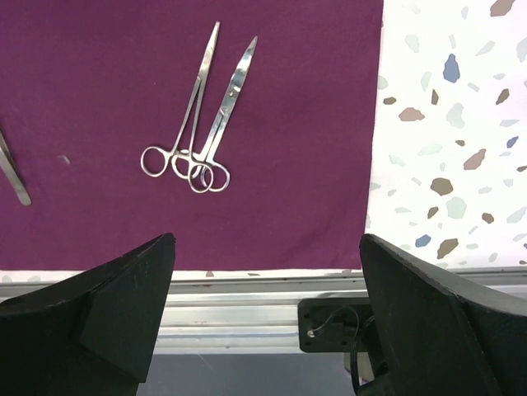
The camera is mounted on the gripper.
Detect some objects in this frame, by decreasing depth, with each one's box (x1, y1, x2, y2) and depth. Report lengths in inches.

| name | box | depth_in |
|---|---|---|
| silver surgical scissors | [0, 130, 31, 205] | 11.8 |
| silver surgical scissors | [172, 37, 258, 192] | 11.4 |
| purple cloth | [0, 0, 382, 270] | 10.7 |
| silver surgical scissors | [141, 22, 220, 193] | 10.6 |

